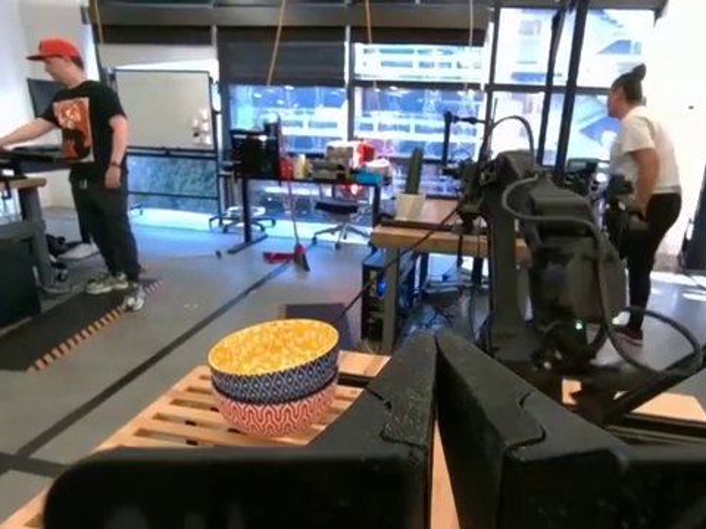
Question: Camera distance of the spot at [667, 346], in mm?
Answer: 2853 millimeters.

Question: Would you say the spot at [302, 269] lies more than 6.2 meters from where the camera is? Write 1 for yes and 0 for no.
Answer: 0

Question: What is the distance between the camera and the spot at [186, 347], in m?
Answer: 2.751 meters.

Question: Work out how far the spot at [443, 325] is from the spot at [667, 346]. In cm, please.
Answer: 146.3 centimeters.

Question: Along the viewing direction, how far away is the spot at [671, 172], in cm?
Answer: 258.7 centimeters.

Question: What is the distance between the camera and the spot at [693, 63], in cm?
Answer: 372.5 centimeters.

